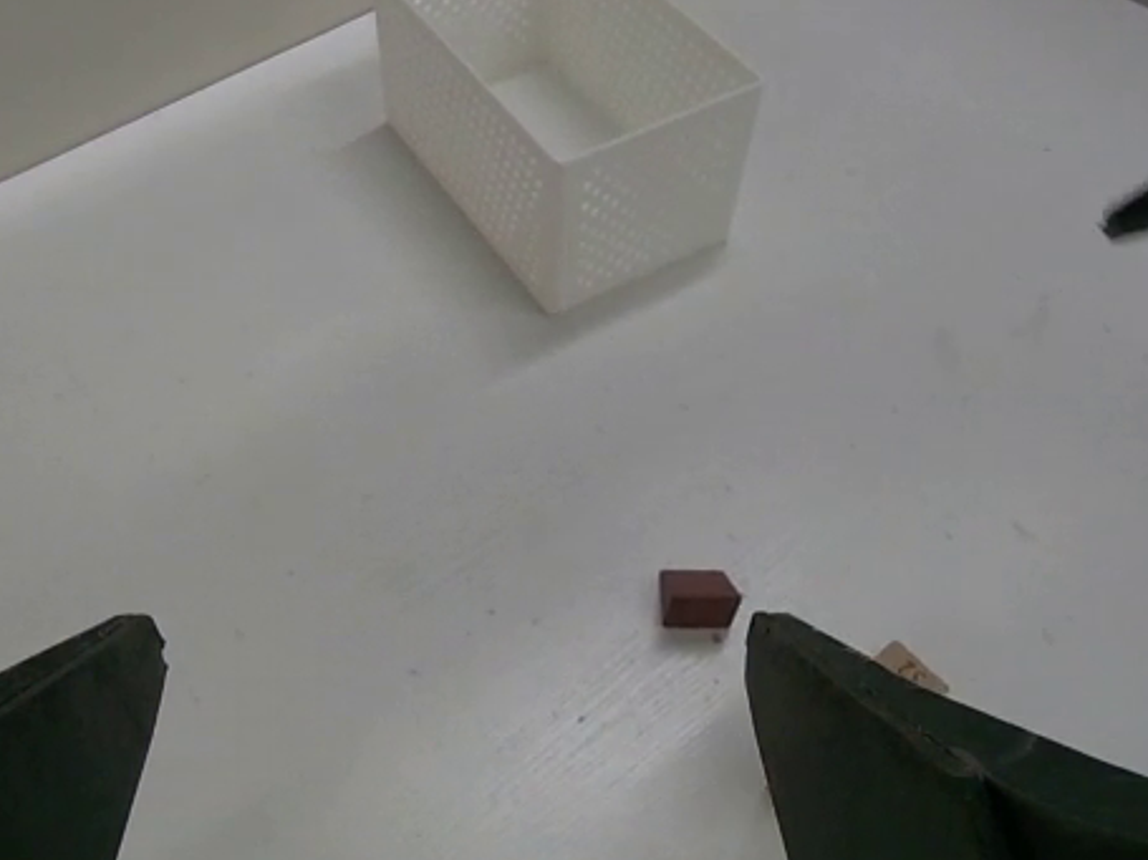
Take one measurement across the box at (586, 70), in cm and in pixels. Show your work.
Real size ≈ 15.3 cm
Edge pixels: (444, 188), (668, 3)
Size in pixels = √((668 - 444)² + (188 - 3)²) = 291 px
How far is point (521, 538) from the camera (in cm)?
45.7
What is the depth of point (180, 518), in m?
0.47
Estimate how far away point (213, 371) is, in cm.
51.3
